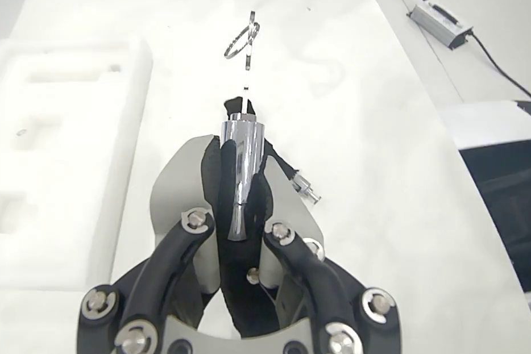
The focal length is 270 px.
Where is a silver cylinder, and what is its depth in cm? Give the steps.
Location: (241, 129)
Endpoints: (242, 113), (242, 240)
Span in pixels = 240 − 113 = 127 px
Physical span ≈ 5.2 cm
Depth = focal length × physical span ÷ span in pixels = 270 × 5.2 ÷ 127 = 11.1 cm
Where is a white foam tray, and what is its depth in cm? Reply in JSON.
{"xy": [24, 194], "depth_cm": 26.4}
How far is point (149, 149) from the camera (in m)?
0.319
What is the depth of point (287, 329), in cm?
6.4
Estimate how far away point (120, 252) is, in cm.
26.6
